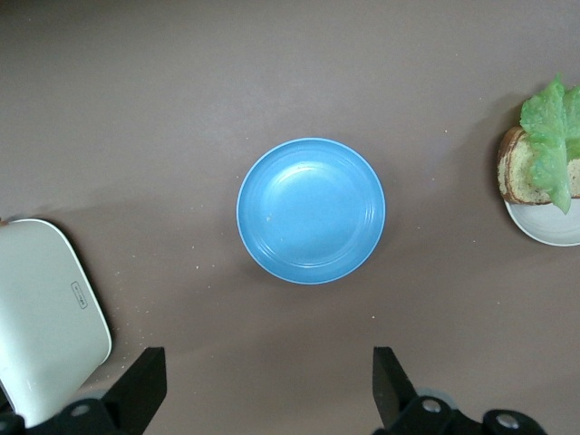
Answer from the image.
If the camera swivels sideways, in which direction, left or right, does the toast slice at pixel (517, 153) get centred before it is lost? right
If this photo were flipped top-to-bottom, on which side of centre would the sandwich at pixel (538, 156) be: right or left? right
